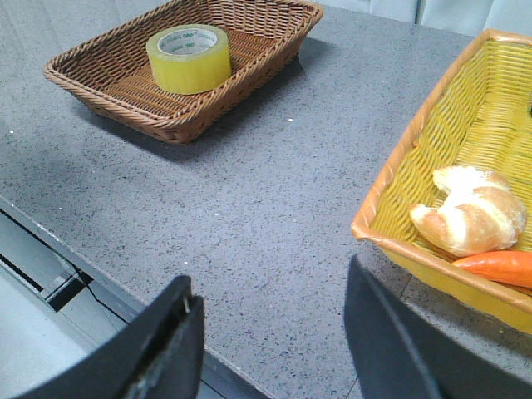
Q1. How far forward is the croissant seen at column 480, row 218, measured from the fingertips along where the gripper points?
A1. Approximately 7.9 inches.

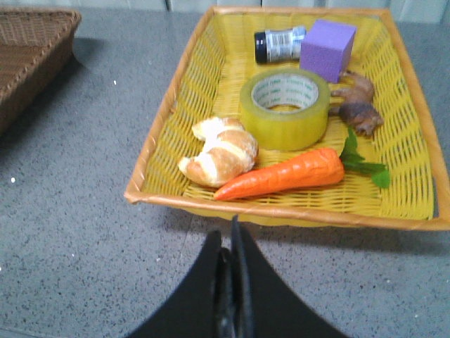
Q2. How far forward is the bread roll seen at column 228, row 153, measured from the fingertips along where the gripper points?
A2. Approximately 9.8 inches.

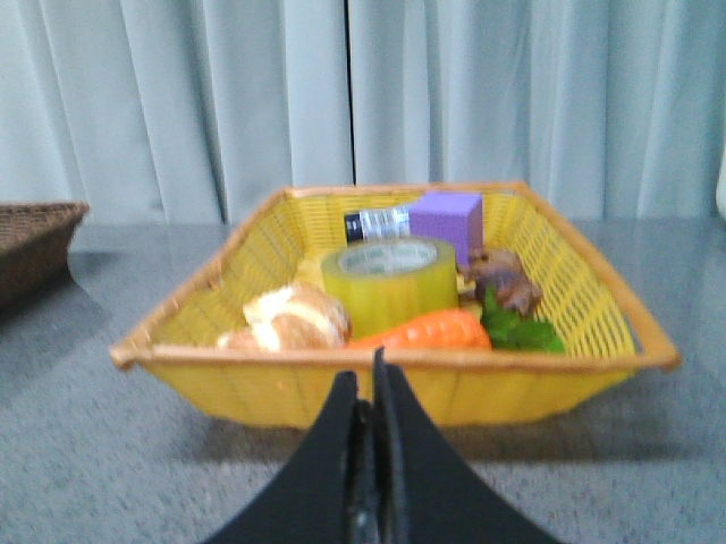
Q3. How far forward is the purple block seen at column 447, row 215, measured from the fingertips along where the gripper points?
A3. Approximately 16.5 inches.

